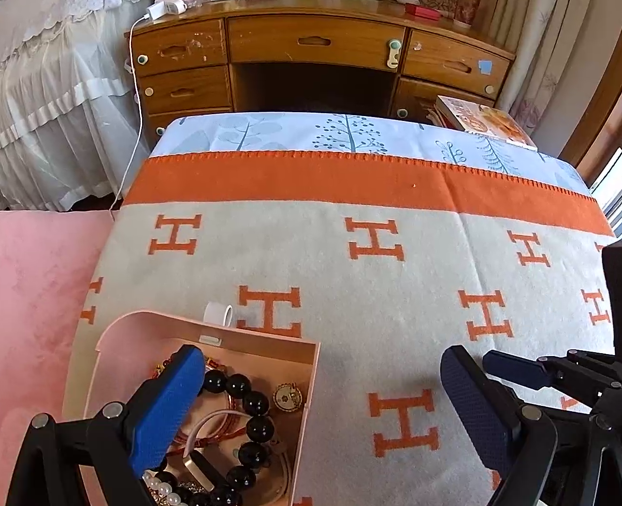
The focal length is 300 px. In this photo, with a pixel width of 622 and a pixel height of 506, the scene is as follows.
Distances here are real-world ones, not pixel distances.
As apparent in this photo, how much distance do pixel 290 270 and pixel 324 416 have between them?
0.111 metres

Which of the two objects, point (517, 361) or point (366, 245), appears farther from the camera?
point (366, 245)

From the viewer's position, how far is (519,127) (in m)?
0.606

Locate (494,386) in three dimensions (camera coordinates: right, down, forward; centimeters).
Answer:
(5.8, 4.2, 7.5)

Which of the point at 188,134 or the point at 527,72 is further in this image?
the point at 527,72

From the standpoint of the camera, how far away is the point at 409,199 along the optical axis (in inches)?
10.83

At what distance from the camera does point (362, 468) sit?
14.9cm

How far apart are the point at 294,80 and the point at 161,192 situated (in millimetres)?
784

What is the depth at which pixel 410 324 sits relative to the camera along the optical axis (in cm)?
20.5

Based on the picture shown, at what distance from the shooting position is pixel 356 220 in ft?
0.846

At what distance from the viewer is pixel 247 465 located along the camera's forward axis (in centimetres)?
12.3

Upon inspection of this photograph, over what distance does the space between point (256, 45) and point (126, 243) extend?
2.390 feet

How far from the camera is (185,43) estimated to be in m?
0.652

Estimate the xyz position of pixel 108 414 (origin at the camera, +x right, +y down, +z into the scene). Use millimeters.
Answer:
(-59, 45, 62)

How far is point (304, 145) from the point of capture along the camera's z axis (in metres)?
0.320

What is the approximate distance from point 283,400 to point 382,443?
70 mm

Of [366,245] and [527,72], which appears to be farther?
[527,72]
